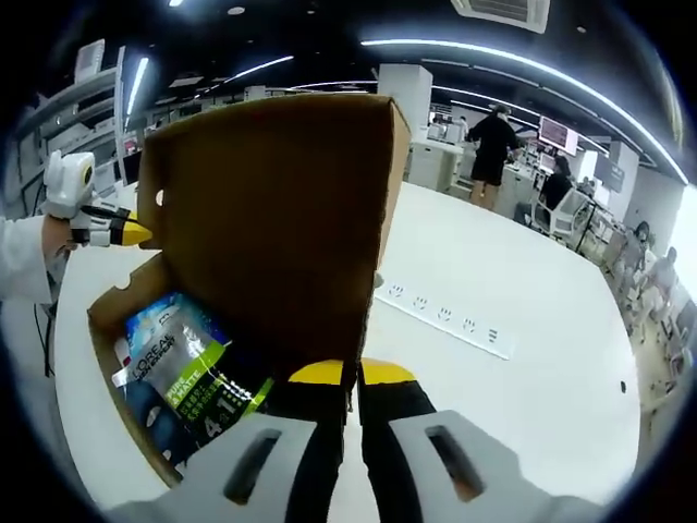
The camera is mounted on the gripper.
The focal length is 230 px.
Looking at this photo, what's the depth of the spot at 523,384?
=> 20.4 centimetres
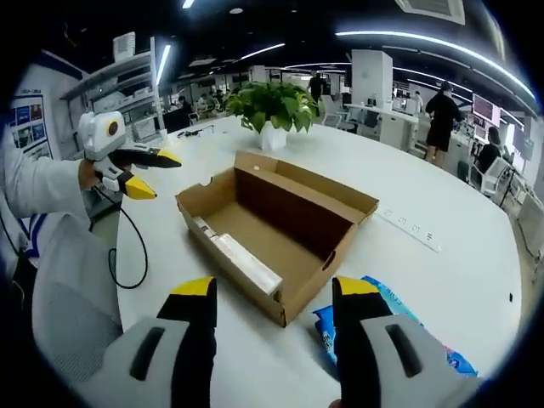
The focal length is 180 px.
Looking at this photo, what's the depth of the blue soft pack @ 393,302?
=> 16.8 centimetres
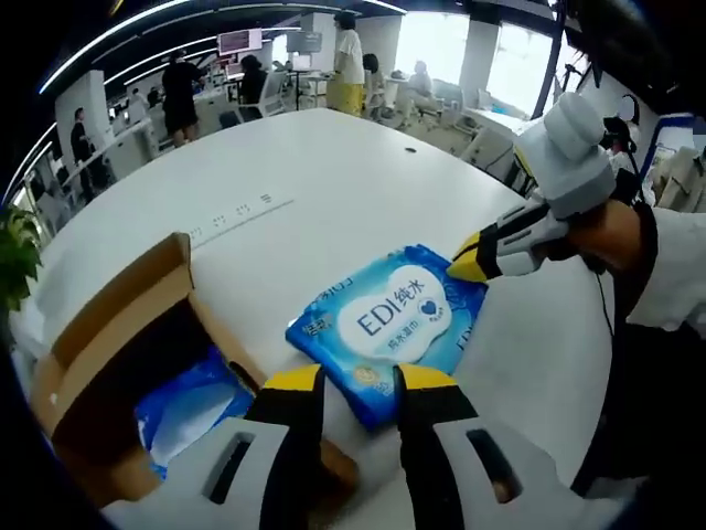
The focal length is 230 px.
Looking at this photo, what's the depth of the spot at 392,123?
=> 307.7 centimetres
